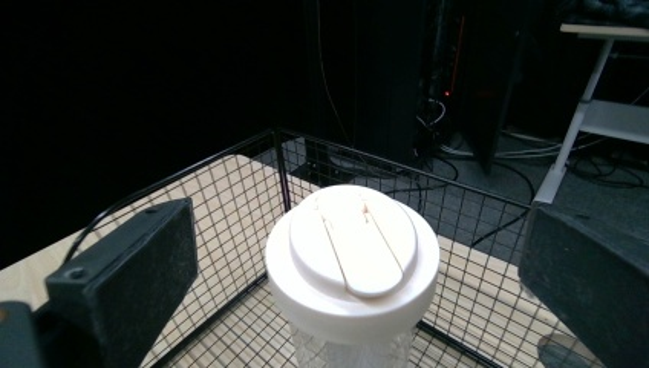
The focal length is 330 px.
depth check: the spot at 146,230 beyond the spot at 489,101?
No.

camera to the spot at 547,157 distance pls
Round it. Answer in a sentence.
It's roughly 1.8m from the lens.

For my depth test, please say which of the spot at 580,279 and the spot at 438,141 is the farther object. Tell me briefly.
The spot at 438,141, by depth.

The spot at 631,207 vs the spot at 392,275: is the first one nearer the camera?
No.

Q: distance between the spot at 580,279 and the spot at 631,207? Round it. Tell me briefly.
Straight line: 1.9m.

